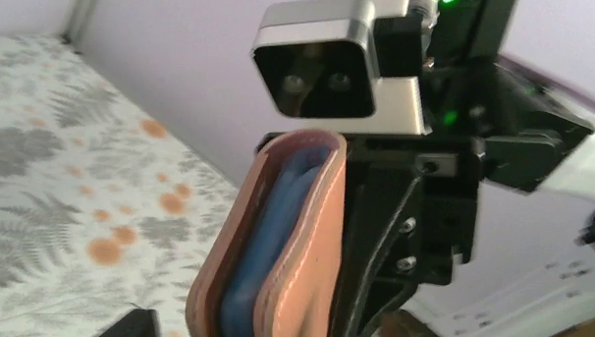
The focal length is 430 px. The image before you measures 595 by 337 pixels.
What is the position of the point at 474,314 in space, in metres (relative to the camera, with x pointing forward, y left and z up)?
(0.475, -0.193, -0.160)

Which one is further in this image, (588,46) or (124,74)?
(124,74)

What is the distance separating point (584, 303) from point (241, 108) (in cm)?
57.3

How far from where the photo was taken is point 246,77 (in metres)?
0.756

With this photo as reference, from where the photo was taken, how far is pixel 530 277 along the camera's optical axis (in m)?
0.460

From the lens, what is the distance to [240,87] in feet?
2.516

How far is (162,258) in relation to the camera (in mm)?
536

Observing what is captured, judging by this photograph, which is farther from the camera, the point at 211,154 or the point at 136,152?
the point at 211,154

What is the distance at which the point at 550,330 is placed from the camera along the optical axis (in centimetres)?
43.0

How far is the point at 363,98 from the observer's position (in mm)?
163

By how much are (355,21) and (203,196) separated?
1.861ft

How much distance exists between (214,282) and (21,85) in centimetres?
67.5

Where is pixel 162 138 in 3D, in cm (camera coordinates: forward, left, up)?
(72.2, 23.5, 5.3)

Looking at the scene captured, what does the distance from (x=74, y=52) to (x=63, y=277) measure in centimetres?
48.2

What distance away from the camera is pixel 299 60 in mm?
152

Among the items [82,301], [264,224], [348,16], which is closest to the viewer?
[264,224]

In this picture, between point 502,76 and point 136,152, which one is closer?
point 502,76

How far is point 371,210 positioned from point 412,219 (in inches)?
0.88

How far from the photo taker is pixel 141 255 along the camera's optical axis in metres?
0.519

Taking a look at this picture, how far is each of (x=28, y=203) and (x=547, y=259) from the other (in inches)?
31.61

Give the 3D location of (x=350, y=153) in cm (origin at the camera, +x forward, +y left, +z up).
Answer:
(18.1, -2.2, 0.6)

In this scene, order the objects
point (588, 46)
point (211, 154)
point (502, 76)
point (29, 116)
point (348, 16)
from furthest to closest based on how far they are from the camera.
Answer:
point (211, 154) > point (588, 46) > point (29, 116) > point (502, 76) > point (348, 16)

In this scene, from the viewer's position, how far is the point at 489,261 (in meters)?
0.785
